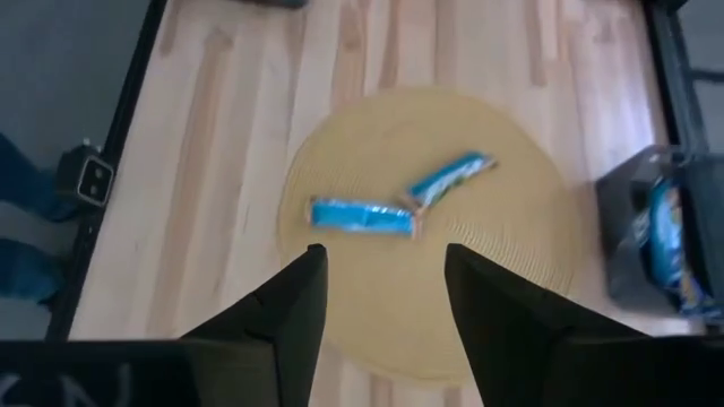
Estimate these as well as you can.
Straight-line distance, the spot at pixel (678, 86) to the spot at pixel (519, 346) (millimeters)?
682
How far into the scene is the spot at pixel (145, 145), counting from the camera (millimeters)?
429
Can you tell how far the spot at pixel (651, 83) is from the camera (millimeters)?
557
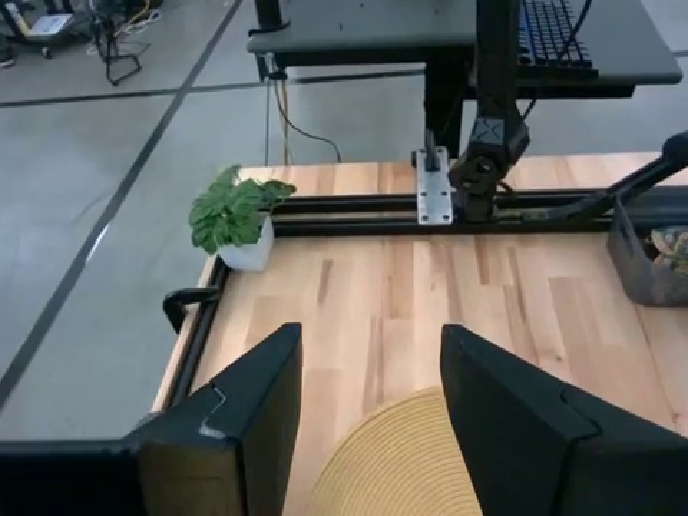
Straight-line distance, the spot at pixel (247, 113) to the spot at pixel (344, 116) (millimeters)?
582
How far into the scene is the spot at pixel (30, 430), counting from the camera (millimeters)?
1449
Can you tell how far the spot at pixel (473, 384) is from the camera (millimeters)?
86
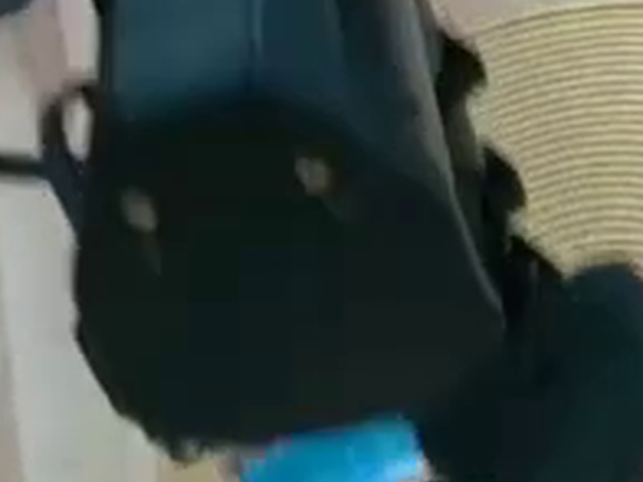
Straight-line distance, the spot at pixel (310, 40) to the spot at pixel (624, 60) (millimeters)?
360
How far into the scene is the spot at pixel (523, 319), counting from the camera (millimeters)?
248
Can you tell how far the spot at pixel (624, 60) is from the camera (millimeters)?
480
